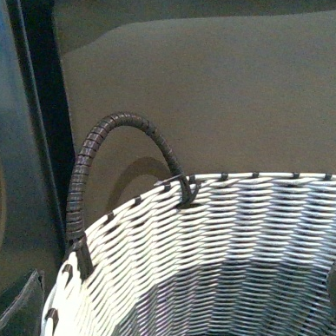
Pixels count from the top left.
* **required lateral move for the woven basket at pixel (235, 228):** right
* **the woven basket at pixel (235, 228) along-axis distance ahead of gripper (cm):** 24.3
